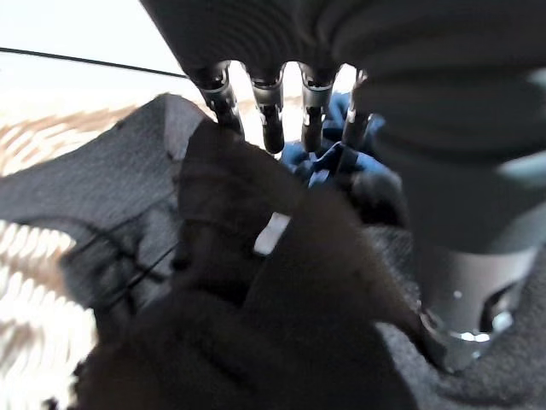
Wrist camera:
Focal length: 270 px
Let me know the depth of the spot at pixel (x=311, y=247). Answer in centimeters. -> 10.6cm
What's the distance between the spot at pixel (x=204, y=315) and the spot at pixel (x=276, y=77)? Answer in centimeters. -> 10.0cm
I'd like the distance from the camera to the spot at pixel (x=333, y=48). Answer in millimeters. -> 60mm
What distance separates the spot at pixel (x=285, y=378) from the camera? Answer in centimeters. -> 8.0cm
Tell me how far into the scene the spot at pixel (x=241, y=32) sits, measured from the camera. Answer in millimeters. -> 71mm
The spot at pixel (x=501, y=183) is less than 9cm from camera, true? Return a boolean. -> true
